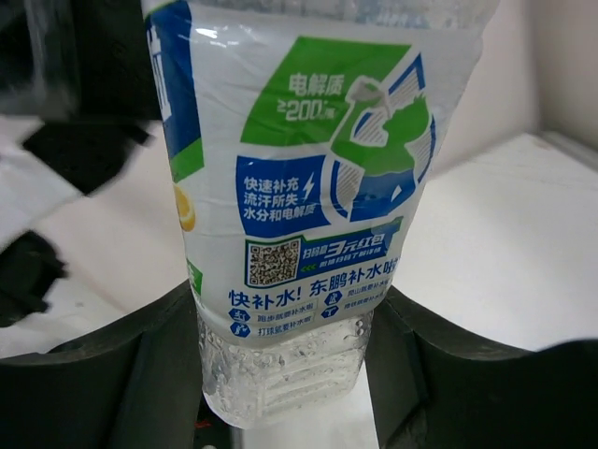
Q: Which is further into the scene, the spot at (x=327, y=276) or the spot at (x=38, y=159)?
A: The spot at (x=38, y=159).
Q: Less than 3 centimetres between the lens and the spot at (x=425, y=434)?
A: No.
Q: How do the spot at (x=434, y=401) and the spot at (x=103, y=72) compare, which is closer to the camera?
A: The spot at (x=434, y=401).
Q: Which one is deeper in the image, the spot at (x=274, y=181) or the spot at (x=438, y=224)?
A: The spot at (x=438, y=224).
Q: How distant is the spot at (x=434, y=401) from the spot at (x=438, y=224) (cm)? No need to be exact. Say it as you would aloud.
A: Sixty-six centimetres.
